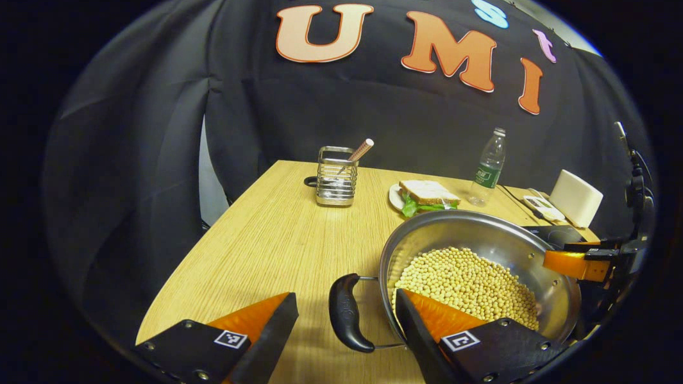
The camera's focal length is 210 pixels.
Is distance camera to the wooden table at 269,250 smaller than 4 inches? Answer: no
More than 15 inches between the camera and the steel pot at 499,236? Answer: no
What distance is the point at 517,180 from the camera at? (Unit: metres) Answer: approximately 0.635 metres
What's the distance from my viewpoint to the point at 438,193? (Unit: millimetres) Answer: approximately 382 millimetres
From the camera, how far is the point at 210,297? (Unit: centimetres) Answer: approximately 15.6 centimetres
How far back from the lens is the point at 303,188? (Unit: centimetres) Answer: approximately 42.3 centimetres
